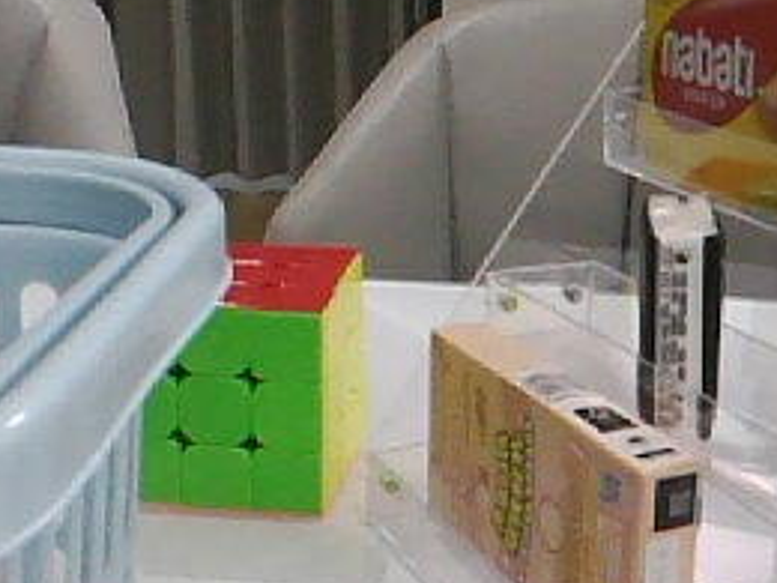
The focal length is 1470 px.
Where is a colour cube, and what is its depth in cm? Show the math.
Position in the image: (261, 408)
Opposite edges: (252, 508), (262, 245)
Size in the image = √((262 - 252)² + (508 - 245)²) = 263 px
Actual size ≈ 11.6 cm
Distance = focal length · actual size / size in the image = 1470 · 11.6 / 263 = 64.8 cm
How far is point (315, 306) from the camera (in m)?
0.59
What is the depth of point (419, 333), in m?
0.84
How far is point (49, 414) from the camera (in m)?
0.23
